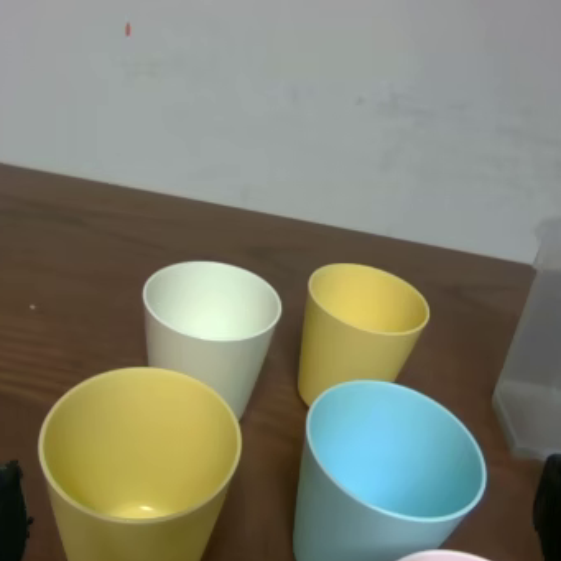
<question>Does 100 millimetres of forward motion overshoot the yellow cup at (359, 290), in terms of where the gripper's fingertips end up?</question>
<answer>No</answer>
<question>Does the blue cup at (392, 469) have to move left or right to be centred horizontally in the picture?</question>
<answer>left</answer>
<question>If the yellow cup at (359, 290) marks the destination, how far should the blue cup at (392, 469) travel left/right, up/down and forward/back as the camera sees it? Use millimeters.</question>
<answer>left by 3, then up by 93, then forward by 85</answer>
